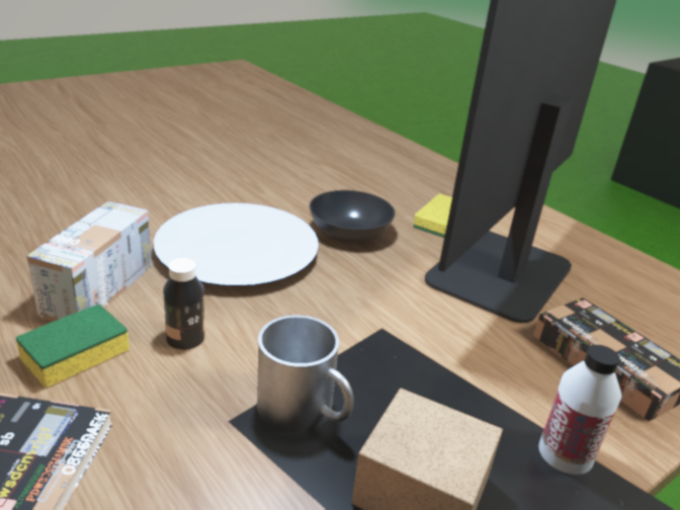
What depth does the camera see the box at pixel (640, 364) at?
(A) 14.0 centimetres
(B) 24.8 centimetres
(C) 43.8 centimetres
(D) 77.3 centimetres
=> D
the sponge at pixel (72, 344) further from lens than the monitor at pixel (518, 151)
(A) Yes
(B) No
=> B
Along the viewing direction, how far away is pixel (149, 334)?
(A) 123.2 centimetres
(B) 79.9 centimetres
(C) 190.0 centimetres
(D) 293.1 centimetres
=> B
